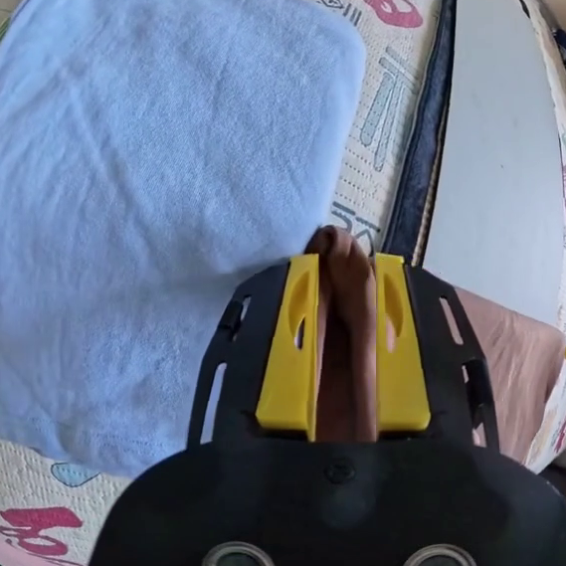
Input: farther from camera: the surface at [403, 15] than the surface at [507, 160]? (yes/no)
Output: No
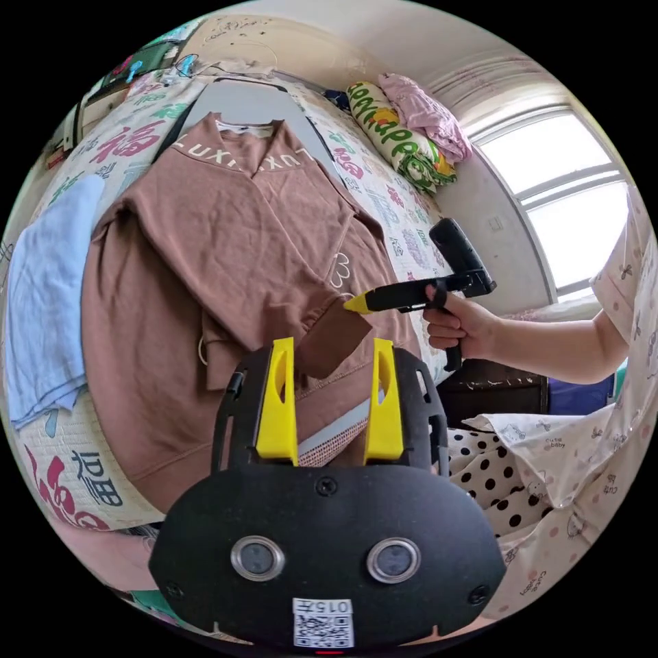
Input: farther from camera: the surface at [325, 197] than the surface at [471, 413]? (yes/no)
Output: No
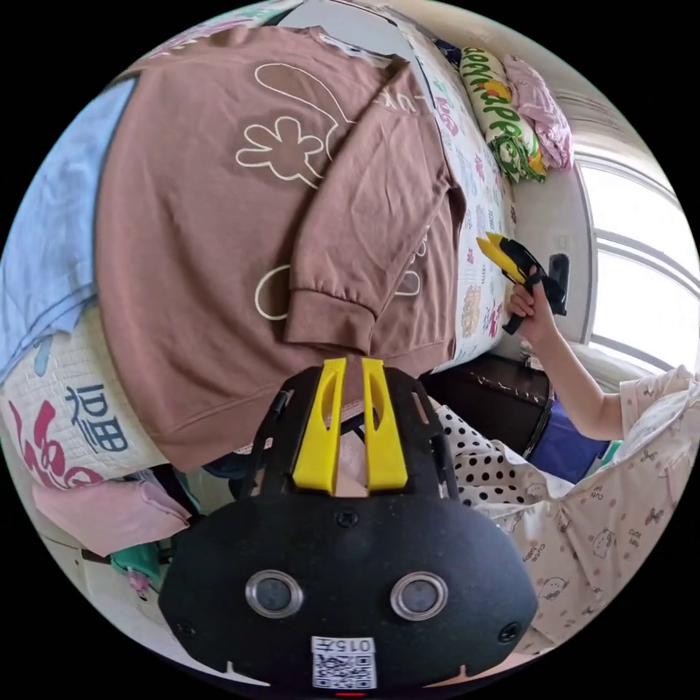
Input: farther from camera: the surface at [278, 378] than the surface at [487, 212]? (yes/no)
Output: No
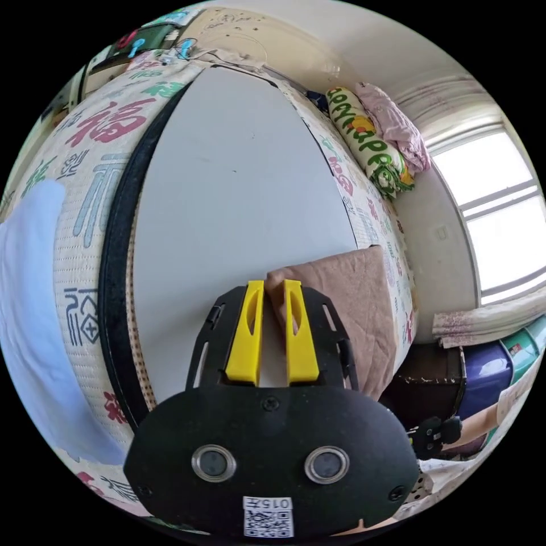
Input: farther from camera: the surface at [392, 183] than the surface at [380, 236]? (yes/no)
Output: Yes
